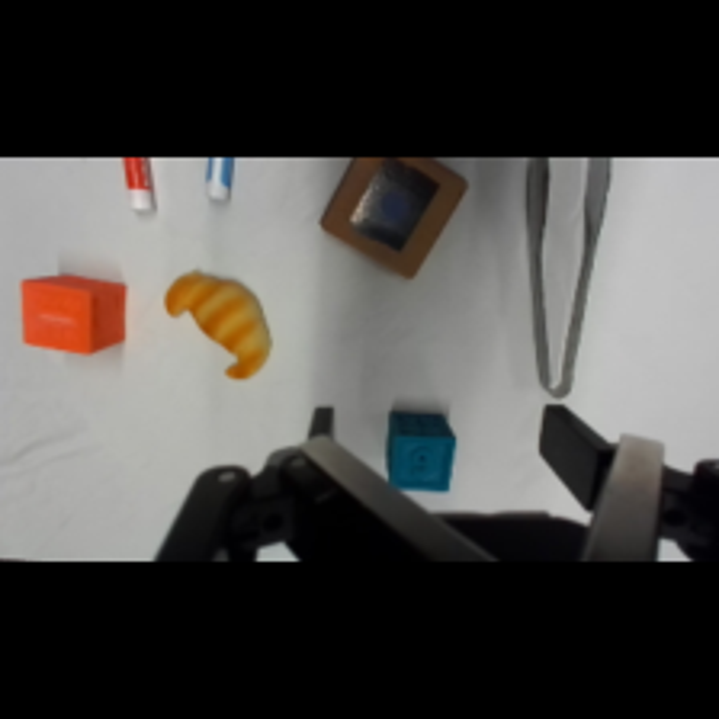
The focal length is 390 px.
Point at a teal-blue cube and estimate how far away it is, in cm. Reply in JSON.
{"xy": [422, 447], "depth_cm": 35.1}
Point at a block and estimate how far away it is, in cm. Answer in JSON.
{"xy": [65, 312], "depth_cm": 31.7}
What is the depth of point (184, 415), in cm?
39.7
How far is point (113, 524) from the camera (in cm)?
43.1
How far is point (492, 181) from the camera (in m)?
0.340
